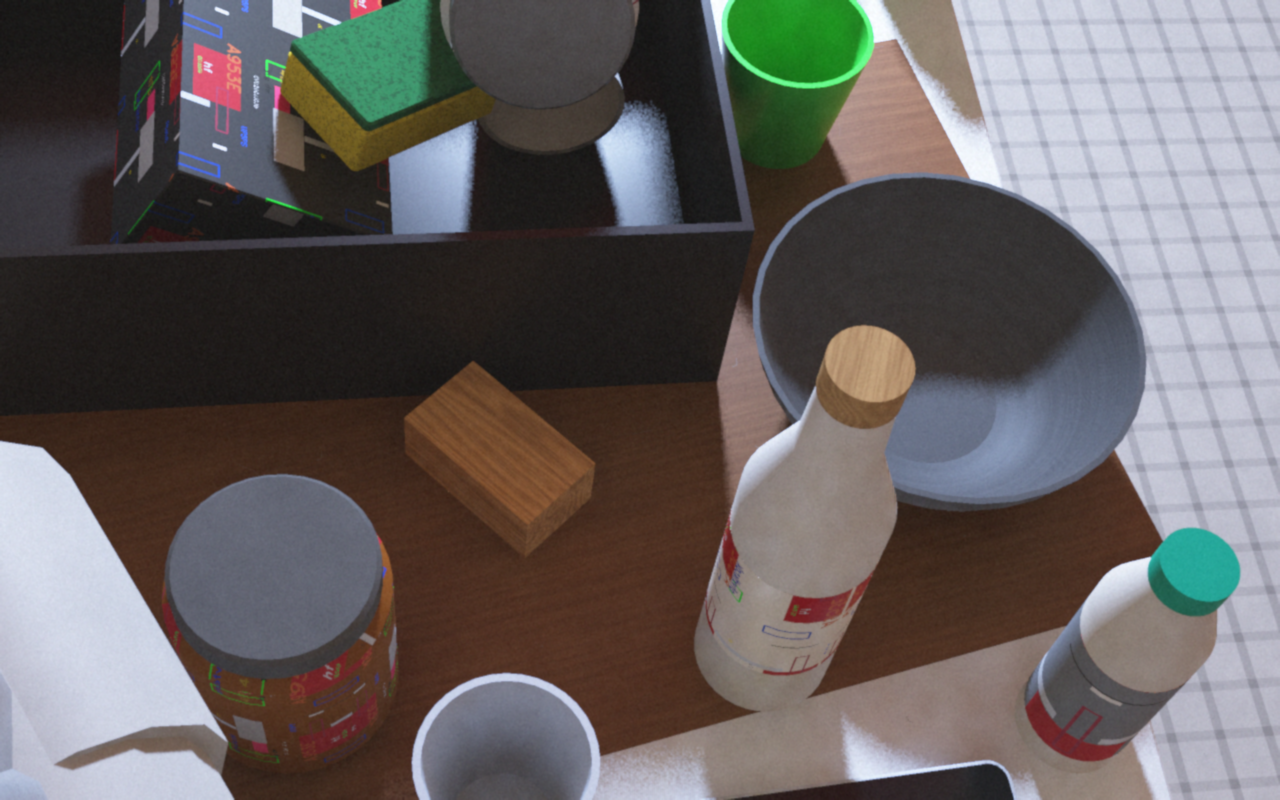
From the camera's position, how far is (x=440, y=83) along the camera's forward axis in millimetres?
764

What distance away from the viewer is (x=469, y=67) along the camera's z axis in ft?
2.406

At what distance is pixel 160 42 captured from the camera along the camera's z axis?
0.775 m

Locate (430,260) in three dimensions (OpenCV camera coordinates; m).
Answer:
(-0.088, -0.059, 0.713)

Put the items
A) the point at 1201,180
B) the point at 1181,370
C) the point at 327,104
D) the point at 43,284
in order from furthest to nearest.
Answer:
the point at 1201,180 → the point at 1181,370 → the point at 327,104 → the point at 43,284

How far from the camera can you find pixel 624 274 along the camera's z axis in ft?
2.421

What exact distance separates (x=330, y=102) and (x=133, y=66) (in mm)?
119

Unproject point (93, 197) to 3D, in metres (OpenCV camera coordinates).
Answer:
(-0.272, -0.101, 0.842)

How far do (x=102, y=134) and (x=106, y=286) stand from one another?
0.191 metres

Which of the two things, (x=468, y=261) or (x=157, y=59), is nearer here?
(x=468, y=261)

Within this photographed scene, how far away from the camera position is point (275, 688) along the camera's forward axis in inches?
24.51

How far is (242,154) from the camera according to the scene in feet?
2.423

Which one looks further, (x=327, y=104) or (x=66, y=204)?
(x=66, y=204)

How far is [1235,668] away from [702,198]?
86.9 cm

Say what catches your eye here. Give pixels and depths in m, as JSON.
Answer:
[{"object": "cup", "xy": [796, 55], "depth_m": 0.902}, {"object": "sponge", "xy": [381, 83], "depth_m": 0.751}]

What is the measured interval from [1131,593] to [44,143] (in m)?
0.571

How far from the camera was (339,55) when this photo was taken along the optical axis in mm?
752

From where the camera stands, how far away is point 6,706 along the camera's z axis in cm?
48.2
